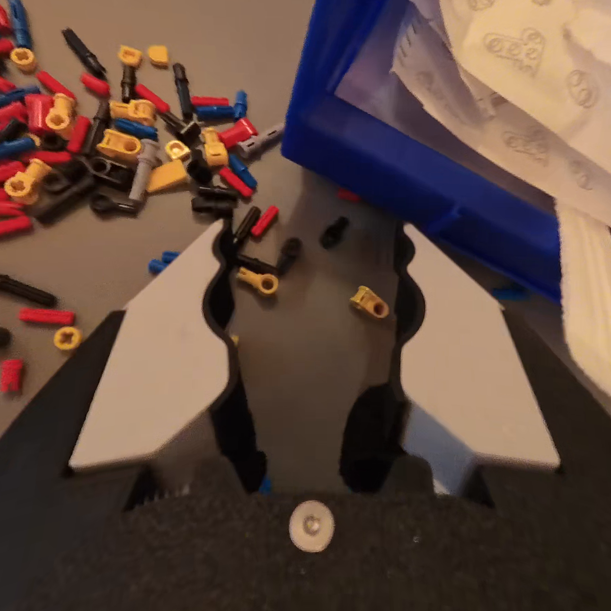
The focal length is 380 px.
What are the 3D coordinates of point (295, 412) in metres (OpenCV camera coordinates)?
(-0.003, 0.039, 0.150)

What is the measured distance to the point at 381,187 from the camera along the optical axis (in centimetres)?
12.9

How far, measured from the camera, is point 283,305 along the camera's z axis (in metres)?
0.155

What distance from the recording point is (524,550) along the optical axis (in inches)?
1.97

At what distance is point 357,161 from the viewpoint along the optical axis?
0.122 metres

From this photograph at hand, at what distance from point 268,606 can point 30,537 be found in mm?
35

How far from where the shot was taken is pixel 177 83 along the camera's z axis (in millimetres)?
154

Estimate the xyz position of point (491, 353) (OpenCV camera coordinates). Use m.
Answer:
(0.039, 0.009, 0.080)

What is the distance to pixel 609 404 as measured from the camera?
183 millimetres

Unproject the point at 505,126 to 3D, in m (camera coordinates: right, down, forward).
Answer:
(0.074, -0.066, 0.130)

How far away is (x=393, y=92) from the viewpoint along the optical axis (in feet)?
0.492

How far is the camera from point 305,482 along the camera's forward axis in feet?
0.483

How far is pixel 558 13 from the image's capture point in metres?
0.113
